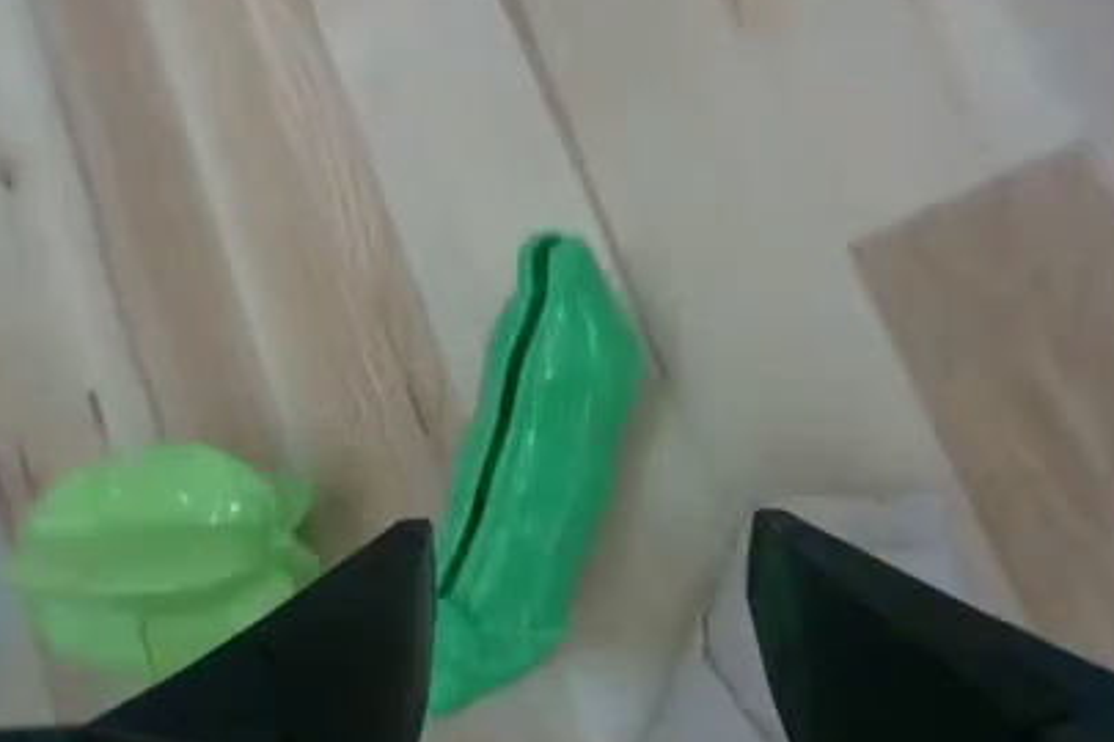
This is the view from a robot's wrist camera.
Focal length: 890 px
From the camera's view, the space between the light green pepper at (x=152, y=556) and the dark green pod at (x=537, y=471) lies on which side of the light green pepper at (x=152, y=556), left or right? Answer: right
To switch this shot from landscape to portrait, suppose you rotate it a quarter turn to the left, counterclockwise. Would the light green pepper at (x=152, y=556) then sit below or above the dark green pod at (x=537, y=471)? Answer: below
